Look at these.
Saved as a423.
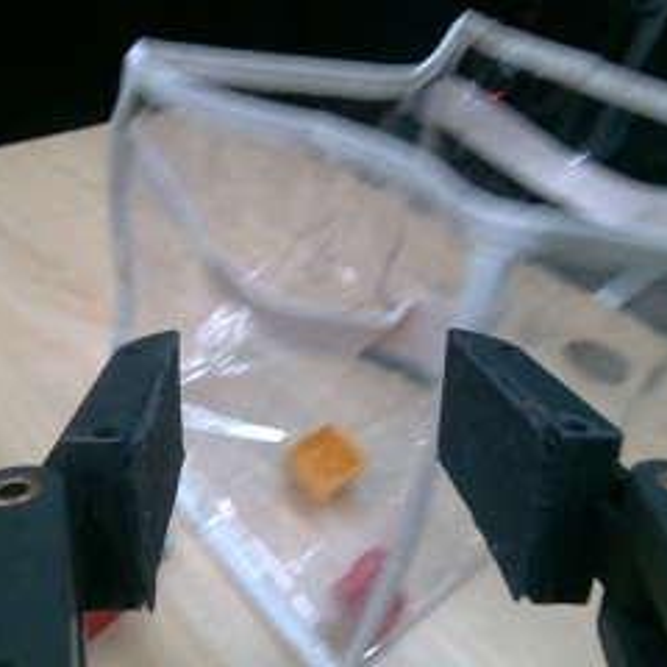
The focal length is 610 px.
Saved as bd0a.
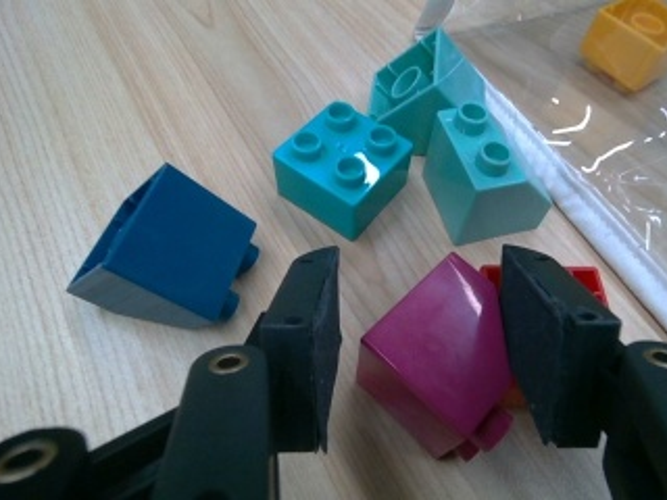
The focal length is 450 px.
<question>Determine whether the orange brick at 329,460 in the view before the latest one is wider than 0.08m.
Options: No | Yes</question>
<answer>No</answer>
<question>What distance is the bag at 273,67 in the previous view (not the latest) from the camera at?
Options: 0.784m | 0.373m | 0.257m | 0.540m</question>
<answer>0.257m</answer>
